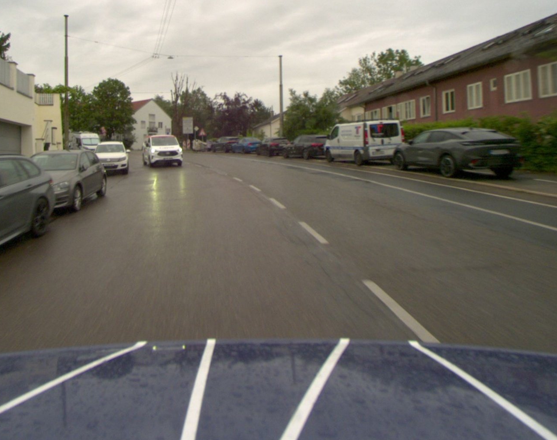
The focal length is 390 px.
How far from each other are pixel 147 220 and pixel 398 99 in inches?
1144

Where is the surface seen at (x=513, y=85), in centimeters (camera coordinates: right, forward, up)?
(1176, 2153, 698)

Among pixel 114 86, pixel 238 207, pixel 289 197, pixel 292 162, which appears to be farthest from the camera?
pixel 114 86

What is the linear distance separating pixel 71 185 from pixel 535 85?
2141 centimetres

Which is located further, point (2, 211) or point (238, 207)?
point (238, 207)

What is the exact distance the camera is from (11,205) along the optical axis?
530 cm

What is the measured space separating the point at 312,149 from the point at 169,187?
1125 cm

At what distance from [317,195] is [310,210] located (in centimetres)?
207

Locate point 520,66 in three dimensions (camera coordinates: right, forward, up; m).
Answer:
(11.88, 20.92, 7.76)

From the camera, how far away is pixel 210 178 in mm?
16181

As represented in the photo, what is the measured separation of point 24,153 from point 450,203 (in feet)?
52.1

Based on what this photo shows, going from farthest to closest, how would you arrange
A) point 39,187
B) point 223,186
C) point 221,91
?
point 221,91
point 223,186
point 39,187

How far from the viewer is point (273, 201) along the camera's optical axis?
32.8ft

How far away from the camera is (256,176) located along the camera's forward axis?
15.8m

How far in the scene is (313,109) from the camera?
32174mm

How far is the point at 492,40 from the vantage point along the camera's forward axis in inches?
1083

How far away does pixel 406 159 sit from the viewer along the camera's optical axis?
48.4ft

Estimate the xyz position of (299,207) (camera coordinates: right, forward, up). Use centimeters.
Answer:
(39, 916, 32)

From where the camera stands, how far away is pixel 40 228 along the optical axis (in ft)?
21.1

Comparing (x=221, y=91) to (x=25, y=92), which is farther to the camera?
(x=221, y=91)

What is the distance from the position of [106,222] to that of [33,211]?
2.04 m

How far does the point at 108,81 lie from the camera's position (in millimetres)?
62708
